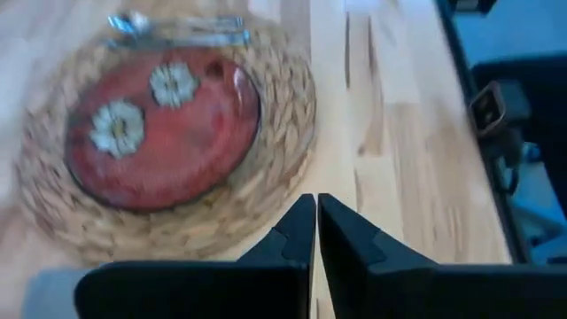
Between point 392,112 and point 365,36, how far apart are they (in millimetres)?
137

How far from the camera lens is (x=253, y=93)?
0.355m

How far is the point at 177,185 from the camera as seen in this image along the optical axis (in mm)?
307

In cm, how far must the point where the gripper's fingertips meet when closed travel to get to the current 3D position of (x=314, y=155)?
23.7

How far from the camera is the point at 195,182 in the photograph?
1.002ft

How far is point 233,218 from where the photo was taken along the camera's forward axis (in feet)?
1.026

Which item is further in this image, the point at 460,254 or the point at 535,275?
the point at 460,254

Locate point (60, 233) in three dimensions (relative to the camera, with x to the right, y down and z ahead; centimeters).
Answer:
(-24.8, 7.9, 31.3)

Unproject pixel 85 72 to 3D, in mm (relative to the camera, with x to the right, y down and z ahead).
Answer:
(-285, -128, 403)

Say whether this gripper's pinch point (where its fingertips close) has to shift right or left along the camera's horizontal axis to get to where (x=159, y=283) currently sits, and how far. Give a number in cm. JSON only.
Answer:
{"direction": "left", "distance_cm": 2.5}

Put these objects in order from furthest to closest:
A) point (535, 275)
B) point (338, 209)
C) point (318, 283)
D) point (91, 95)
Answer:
1. point (91, 95)
2. point (318, 283)
3. point (338, 209)
4. point (535, 275)

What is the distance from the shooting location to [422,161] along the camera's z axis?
0.334 m

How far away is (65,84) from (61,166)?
13.0 centimetres

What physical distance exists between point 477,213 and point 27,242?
49.3cm

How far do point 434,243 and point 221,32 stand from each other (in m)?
0.396

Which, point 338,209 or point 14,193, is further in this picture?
point 14,193

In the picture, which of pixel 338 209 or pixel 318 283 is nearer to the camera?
pixel 338 209

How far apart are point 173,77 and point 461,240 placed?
39.2 cm

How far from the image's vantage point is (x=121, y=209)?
0.991 ft

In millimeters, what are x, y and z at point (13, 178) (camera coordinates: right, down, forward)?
(-331, 20, 346)

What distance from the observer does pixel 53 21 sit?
46.2 centimetres

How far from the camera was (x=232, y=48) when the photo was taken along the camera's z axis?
1.354 feet

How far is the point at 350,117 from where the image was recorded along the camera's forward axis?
36.4cm

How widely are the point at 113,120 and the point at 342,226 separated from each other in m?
0.361

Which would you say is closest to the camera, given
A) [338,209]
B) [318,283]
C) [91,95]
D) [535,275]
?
[535,275]

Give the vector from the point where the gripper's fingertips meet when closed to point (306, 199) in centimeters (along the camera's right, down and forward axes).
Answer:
(-0.3, -0.6, -0.7)

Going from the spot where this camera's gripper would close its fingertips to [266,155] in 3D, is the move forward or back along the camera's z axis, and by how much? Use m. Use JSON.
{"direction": "forward", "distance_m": 0.232}
